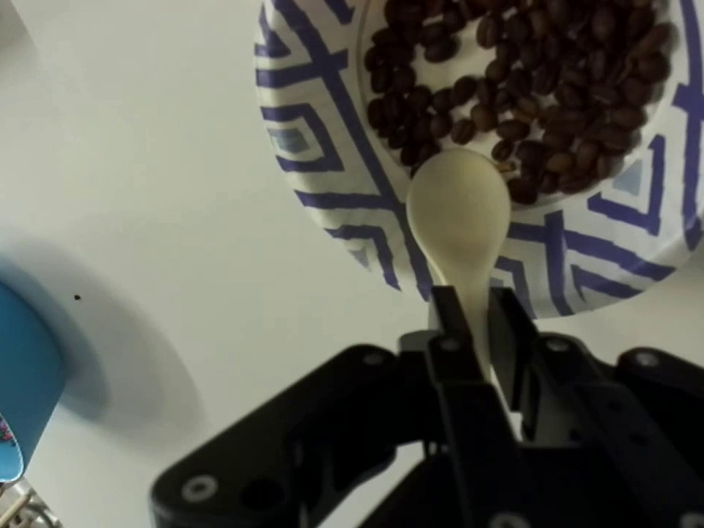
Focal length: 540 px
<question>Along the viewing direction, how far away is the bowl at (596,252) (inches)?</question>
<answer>Approximately 6.8 inches.</answer>
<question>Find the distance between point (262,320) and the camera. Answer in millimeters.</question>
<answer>Approximately 294 millimeters.</answer>
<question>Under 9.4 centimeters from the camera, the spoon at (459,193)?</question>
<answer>No.</answer>
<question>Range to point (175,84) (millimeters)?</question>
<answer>That's 234 millimeters.</answer>
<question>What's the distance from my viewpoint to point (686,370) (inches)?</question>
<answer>Around 4.5 inches.</answer>
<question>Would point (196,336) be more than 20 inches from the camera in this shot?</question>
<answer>No.</answer>
